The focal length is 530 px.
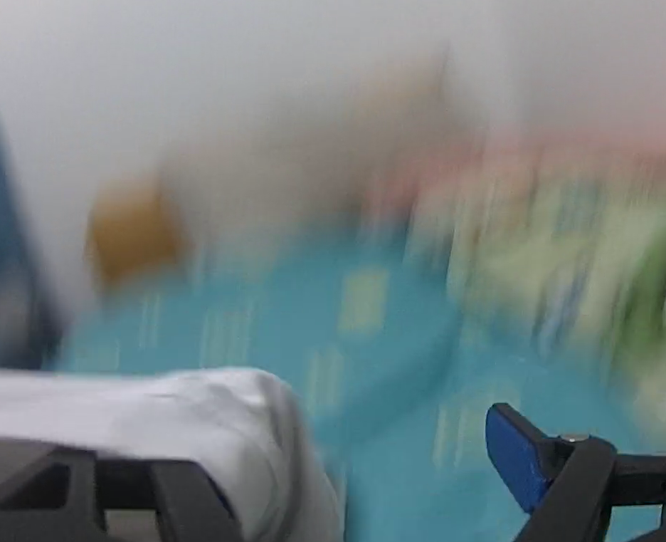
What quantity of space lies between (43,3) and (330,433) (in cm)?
128.6

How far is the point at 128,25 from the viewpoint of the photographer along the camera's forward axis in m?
1.140

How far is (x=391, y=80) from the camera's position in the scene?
120.8 cm

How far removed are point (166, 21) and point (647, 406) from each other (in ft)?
4.124

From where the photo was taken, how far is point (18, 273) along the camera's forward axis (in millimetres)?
1237

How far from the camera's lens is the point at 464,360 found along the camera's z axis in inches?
21.31

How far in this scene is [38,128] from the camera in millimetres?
1187

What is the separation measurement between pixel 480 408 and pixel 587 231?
253 millimetres

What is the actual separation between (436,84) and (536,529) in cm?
123.8

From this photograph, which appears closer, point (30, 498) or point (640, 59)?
point (30, 498)

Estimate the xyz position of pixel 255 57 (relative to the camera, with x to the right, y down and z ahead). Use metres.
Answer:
(-0.193, -0.515, 1.201)

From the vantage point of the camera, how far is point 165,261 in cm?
113.1

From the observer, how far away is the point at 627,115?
851 mm

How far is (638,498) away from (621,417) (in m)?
0.362

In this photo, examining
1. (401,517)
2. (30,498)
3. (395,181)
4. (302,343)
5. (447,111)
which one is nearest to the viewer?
(30,498)

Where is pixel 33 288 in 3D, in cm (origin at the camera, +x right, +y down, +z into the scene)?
(-80.1, 3.9, 124.8)

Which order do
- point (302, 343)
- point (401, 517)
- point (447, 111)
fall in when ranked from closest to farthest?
point (401, 517), point (302, 343), point (447, 111)

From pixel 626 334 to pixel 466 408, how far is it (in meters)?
0.164

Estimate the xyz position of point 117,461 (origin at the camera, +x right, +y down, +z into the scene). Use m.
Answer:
(-0.039, 0.033, 0.085)

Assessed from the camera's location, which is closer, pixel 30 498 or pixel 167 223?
pixel 30 498

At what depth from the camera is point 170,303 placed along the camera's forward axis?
0.909 meters

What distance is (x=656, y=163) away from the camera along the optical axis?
0.538 meters

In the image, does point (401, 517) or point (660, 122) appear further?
point (660, 122)
